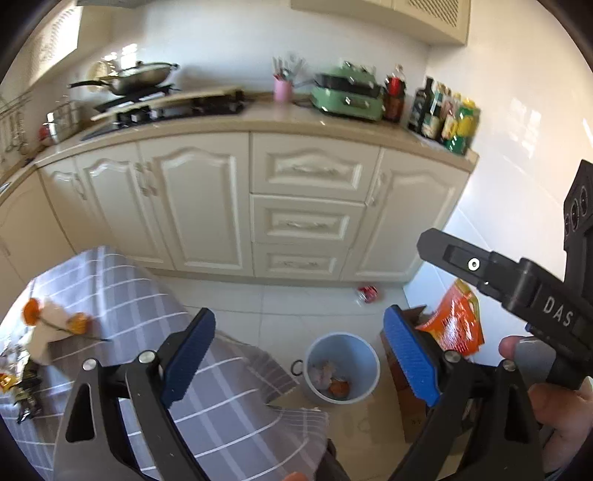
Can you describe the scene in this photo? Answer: This is a kitchen with cream cabinets and a counter that runs around a corner, with a stove and a pan on it. In the foreground, black gripper jaws with blue pads reach in near a table covered with a grey and white cloth. A bucket and a crushed can are on the tiled floor.
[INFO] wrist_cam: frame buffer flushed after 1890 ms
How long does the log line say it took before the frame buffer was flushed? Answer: The log line says the frame buffer was flushed after 1890 ms.
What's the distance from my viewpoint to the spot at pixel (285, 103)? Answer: 87.5 cm
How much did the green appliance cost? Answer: The photo doesn't show its price, so I can't tell.
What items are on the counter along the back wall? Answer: A stove with a pan, a pink utensil holder, a green appliance and several bottles.
